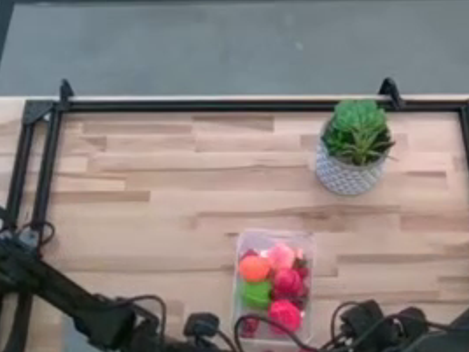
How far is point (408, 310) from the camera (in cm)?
82.2
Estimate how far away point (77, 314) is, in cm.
75.8
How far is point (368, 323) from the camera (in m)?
0.766
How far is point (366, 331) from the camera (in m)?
0.763
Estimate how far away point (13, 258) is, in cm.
68.3
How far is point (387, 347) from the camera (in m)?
0.746
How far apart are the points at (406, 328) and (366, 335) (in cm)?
8.0
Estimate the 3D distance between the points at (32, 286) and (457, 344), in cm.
51.4
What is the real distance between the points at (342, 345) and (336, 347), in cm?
0.8
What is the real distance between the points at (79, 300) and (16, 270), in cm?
10.7
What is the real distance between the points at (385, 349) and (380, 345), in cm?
1.5
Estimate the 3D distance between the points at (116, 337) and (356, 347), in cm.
34.1
